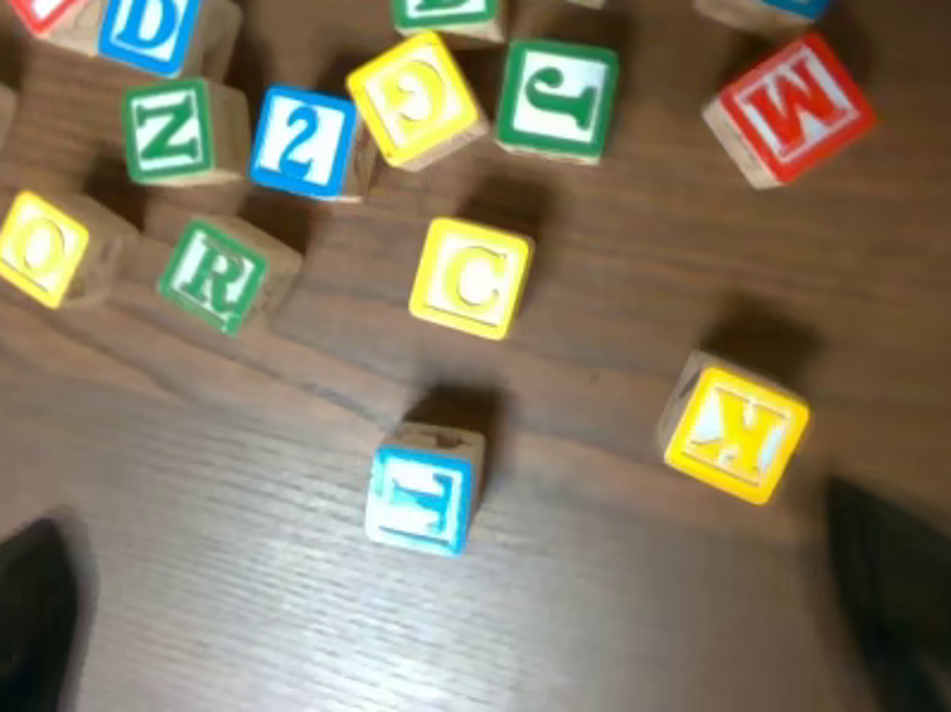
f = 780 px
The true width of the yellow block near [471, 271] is 29 millimeters.
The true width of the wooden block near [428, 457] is 32 millimeters.
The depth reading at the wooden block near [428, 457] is 231 millimeters.
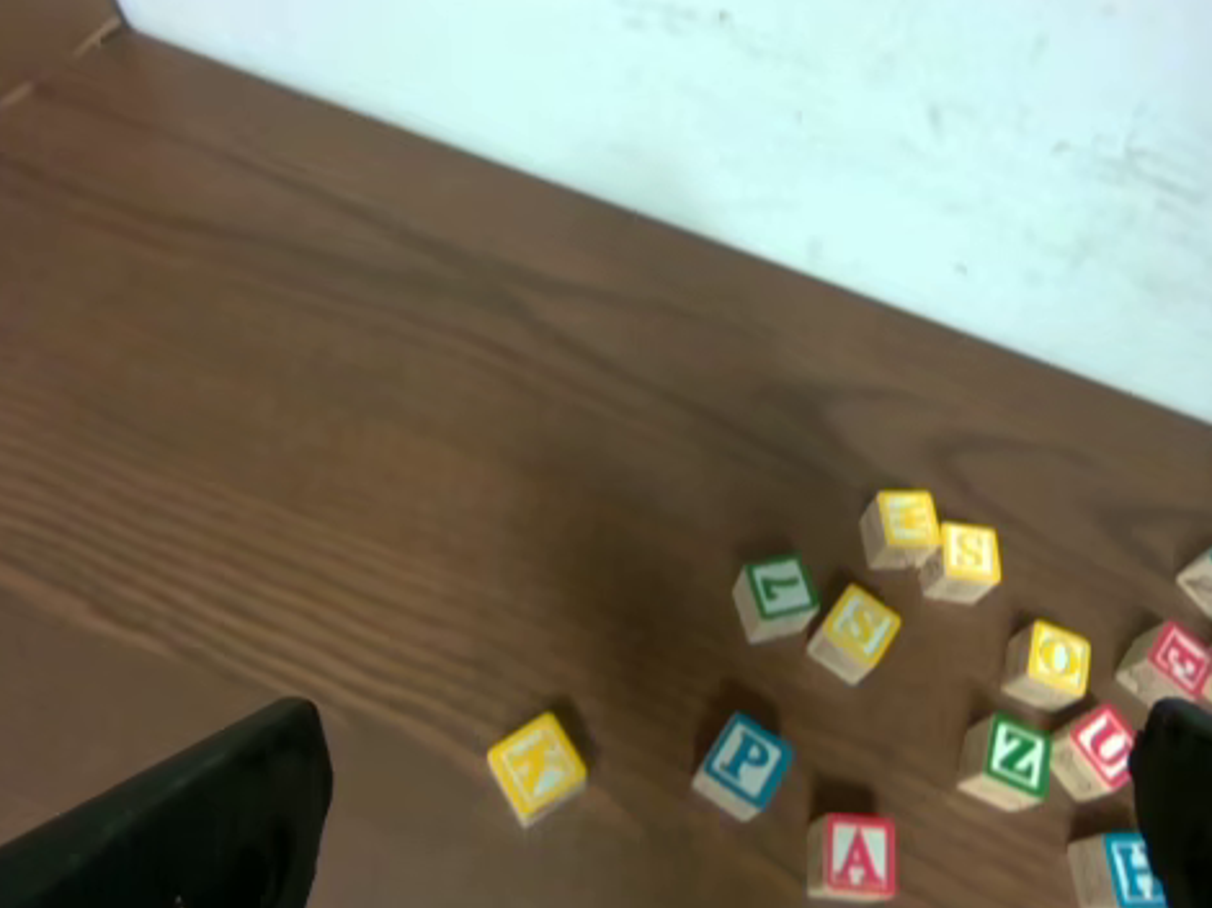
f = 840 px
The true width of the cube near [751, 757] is 31 millimeters.
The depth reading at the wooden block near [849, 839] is 345 millimeters.
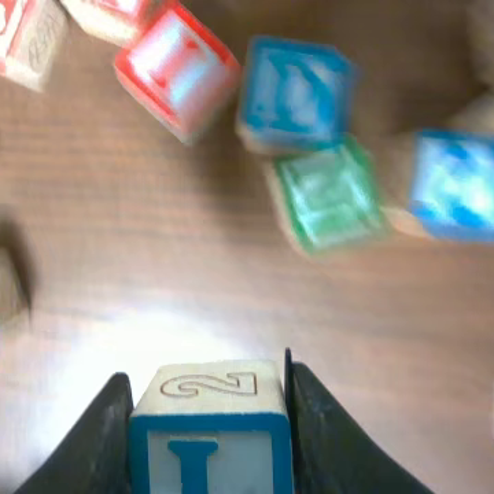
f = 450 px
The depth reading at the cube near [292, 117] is 147 millimeters.
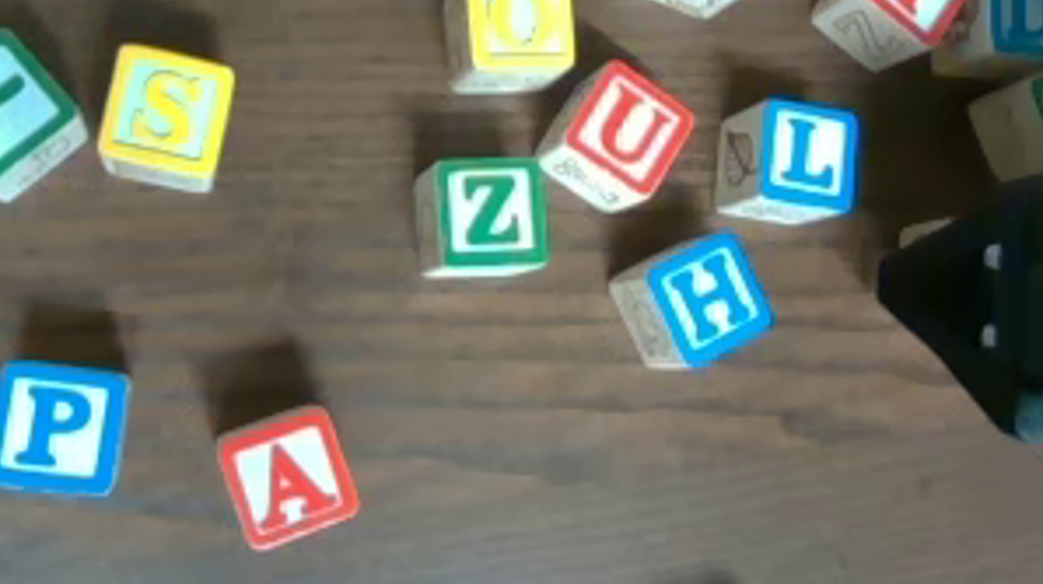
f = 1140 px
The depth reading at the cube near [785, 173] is 330 millimeters.
